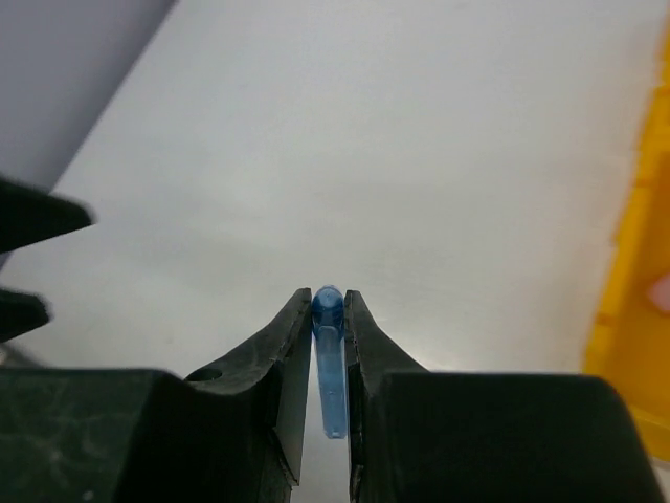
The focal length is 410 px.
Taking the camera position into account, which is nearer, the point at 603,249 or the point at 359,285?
the point at 603,249

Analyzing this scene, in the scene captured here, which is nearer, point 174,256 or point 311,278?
point 311,278

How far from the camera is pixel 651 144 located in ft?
0.88

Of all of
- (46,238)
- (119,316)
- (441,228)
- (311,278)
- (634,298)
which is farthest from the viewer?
(119,316)

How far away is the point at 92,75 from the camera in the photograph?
27.90 inches

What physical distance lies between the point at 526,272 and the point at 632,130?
0.15 meters

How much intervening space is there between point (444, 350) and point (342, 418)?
0.16m

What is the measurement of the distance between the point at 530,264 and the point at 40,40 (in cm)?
77.5

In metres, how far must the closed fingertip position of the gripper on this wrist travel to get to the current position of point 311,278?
0.25

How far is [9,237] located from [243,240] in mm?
238

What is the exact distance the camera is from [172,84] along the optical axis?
0.65m

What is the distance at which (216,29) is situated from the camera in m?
0.67

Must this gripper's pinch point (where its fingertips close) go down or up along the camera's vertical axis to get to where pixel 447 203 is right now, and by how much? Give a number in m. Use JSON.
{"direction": "up", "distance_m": 0.059}

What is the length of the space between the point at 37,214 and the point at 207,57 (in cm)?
51.0

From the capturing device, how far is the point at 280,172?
0.47 meters

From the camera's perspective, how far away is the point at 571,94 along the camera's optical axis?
369mm

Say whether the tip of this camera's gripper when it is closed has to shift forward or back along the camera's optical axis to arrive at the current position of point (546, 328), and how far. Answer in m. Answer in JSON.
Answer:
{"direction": "forward", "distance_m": 0.148}

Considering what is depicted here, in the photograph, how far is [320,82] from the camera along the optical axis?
1.672ft

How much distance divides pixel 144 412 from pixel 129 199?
1.982ft

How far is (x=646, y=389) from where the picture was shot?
258 mm

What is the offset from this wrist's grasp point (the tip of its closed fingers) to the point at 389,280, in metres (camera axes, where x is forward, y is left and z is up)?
(0.212, -0.046, -0.009)

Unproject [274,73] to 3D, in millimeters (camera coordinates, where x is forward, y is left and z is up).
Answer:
(555, 94, 237)

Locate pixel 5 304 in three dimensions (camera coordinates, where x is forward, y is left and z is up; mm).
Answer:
(158, 132, -22)

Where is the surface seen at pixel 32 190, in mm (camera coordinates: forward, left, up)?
(215, 165, 31)

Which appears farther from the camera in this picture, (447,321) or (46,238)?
(447,321)

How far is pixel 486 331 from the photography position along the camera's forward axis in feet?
1.02

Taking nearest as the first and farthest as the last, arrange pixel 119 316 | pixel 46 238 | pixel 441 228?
pixel 46 238 < pixel 441 228 < pixel 119 316
